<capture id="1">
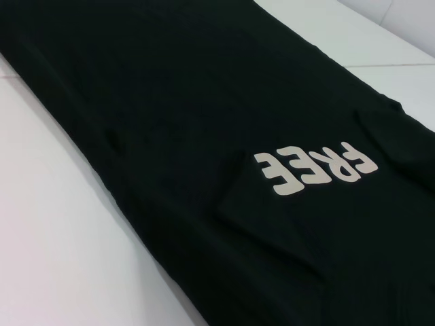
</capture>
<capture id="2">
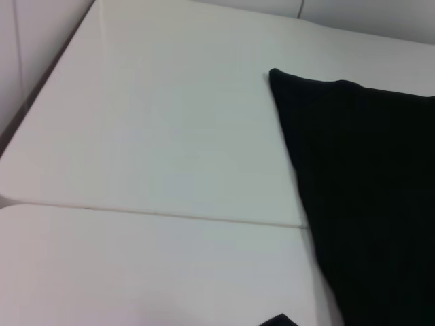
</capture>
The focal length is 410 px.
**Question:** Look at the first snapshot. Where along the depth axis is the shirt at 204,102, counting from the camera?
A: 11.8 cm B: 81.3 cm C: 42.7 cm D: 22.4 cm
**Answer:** C

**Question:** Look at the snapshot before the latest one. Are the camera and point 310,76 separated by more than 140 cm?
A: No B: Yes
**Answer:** A

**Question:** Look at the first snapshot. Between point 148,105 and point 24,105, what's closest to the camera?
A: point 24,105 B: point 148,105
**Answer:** A

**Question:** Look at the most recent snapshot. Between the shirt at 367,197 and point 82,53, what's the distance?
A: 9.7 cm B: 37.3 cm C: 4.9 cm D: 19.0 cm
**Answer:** B

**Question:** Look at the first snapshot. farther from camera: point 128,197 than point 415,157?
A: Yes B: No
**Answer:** B

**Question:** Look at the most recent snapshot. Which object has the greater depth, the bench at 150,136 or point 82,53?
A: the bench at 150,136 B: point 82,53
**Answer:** B

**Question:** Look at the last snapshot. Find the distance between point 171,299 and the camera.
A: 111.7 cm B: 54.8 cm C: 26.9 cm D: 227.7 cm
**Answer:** C

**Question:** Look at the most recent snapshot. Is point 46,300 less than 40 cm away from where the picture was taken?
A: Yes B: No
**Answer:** A

